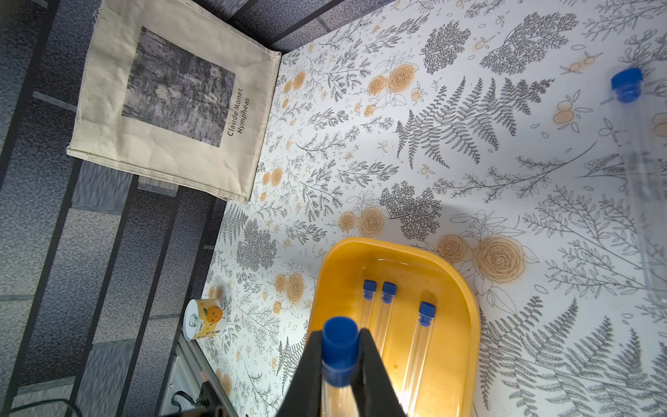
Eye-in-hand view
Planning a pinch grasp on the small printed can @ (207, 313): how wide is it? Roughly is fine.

9 centimeters

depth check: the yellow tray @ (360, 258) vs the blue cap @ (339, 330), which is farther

The yellow tray

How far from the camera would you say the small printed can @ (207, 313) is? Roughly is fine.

48 centimeters

